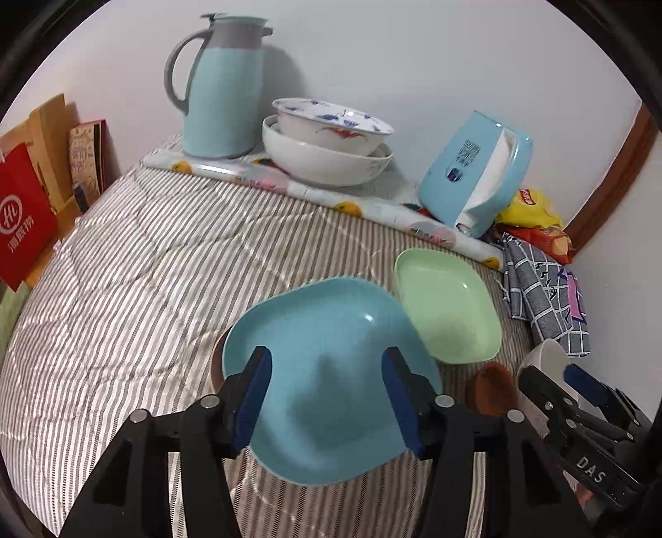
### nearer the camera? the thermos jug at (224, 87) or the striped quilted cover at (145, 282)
the striped quilted cover

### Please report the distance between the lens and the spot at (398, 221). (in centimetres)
32.3 cm

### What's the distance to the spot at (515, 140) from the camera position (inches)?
8.6 in

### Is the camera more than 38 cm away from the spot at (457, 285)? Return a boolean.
false

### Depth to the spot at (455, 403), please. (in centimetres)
7.3 cm

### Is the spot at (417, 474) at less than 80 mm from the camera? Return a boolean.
false

